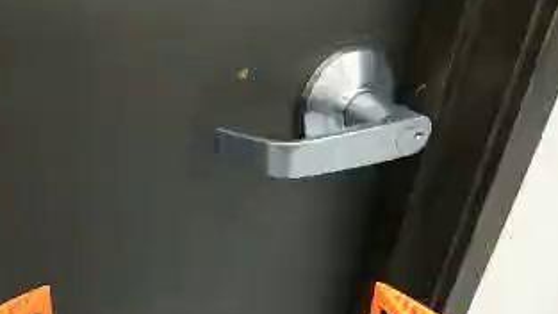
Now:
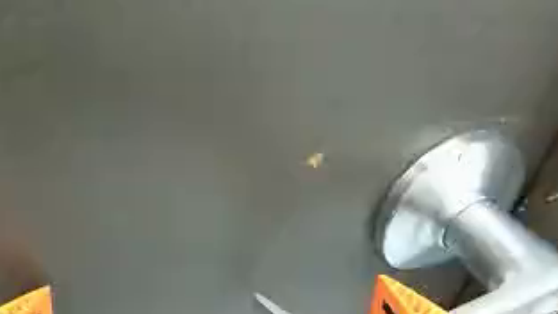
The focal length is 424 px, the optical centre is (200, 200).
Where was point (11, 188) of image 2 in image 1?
[53, 98]
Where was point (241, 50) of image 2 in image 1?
out of view
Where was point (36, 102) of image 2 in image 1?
[65, 39]
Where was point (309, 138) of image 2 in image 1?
[236, 56]
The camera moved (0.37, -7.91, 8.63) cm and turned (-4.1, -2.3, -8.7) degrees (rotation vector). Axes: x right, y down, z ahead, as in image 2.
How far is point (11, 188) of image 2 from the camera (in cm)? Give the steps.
In image 1: (53, 98)
Lens distortion: small
Without the rotation = (53, 98) rotated by (4.1, 2.3, 8.7) degrees = (88, 47)
Disparity in y = 47 - 188 = -141 px
Pixels from centre = 47 - 200 = -153 px
Depth = (focal length · move down - pixels from centre · move ahead) / disparity = (424 · (-7.91) - (-153) · 8.63) / (-141) = (-3353.84 - (-1320.39)) / (-141) = -2033.45 / (-141) = 14.4 cm
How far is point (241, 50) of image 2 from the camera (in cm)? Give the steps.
In image 1: out of view, so can't triangulate
Depth by eye ≈ 14.4 cm
